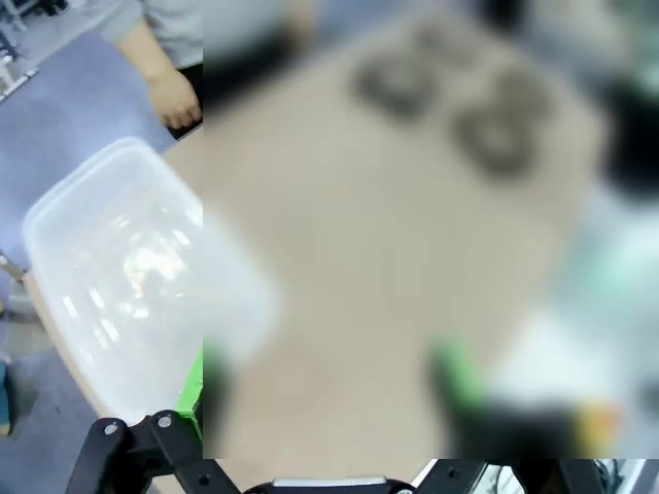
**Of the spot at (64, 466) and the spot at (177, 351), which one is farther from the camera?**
The spot at (64, 466)

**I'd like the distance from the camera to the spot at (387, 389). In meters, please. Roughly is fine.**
0.43 meters

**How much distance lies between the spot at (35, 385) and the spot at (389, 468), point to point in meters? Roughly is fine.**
1.54 meters

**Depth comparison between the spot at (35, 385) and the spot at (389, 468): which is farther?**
The spot at (35, 385)

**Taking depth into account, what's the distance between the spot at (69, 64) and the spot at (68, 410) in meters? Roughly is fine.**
2.38 meters

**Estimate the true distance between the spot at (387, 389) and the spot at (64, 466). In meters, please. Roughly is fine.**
1.43 meters

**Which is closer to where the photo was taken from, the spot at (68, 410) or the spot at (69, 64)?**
The spot at (68, 410)

